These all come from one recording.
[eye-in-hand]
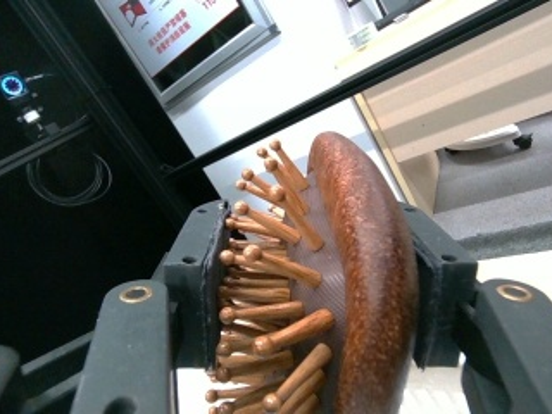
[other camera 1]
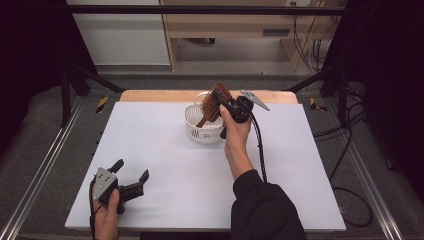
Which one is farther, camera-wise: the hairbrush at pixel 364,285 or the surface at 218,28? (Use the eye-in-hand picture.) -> surface at 218,28
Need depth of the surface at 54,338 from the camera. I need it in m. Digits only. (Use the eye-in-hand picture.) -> 1.166
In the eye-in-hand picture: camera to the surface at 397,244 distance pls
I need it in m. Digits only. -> 0.074
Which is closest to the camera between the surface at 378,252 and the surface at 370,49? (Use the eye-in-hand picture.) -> surface at 378,252
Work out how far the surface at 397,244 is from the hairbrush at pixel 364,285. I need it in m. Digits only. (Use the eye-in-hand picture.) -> 0.011
